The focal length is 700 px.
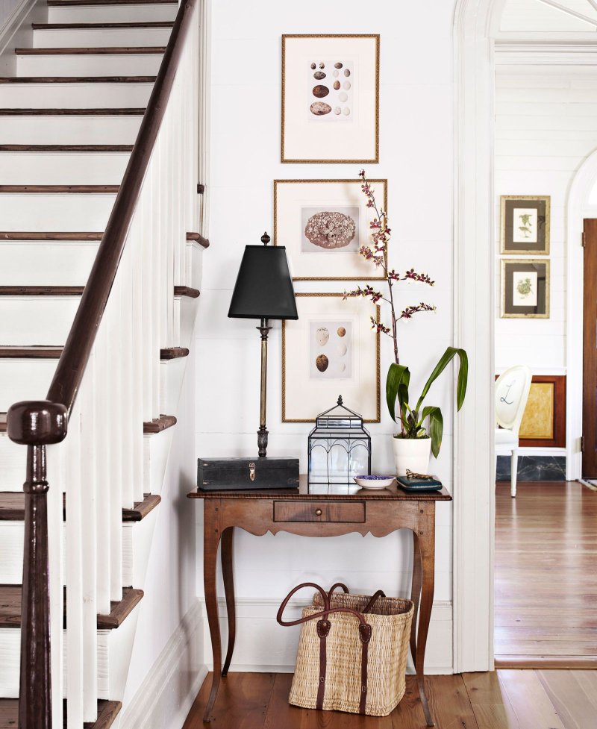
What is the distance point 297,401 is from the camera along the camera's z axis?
9.30 ft

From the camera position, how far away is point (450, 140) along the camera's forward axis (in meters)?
2.79

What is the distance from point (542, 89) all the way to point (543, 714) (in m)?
5.25

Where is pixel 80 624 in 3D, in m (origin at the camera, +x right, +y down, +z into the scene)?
(-0.41, 0.49, 1.31)

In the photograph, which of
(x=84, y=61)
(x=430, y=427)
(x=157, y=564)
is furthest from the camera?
(x=84, y=61)

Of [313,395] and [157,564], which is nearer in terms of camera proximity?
[157,564]

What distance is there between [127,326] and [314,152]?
1.46 metres

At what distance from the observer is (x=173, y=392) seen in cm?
227

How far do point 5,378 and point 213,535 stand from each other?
86 centimetres

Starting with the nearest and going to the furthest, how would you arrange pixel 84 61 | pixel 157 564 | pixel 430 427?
pixel 157 564, pixel 430 427, pixel 84 61

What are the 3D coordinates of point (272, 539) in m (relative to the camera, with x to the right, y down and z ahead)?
(-0.10, 0.71, 2.82)

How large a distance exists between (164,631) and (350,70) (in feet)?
7.30

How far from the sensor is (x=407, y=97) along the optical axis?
280 centimetres

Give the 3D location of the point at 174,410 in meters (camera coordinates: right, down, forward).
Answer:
(-0.40, 0.15, 2.28)

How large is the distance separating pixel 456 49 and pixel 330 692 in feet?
8.08

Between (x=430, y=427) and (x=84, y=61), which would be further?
(x=84, y=61)

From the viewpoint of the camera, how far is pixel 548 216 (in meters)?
6.18

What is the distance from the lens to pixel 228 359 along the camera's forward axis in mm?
2855

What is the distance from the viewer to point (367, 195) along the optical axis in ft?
9.05

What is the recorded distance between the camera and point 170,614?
2.41 m

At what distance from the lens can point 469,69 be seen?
2.77 metres

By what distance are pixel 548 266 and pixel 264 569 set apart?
4451 millimetres
